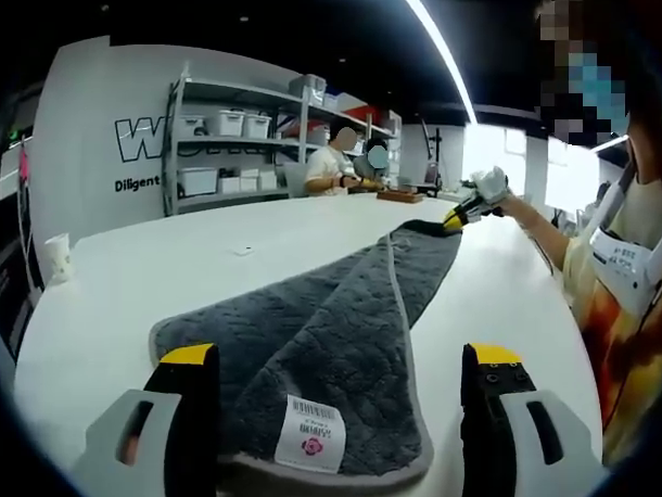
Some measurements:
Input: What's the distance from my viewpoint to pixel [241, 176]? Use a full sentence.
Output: Pixel [241, 176] has a depth from the camera of 7.7 feet.
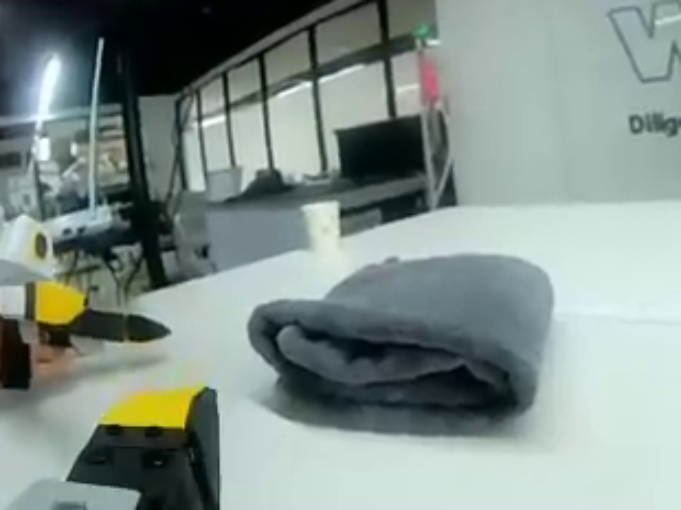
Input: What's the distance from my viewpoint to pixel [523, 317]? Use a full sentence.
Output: Pixel [523, 317] has a depth from the camera of 0.9 feet.
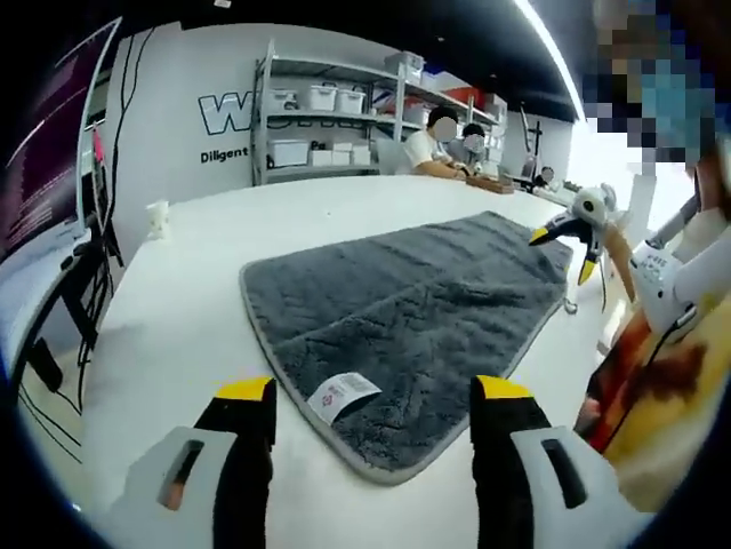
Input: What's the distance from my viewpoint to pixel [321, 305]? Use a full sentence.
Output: Pixel [321, 305] has a depth from the camera of 0.8 feet.
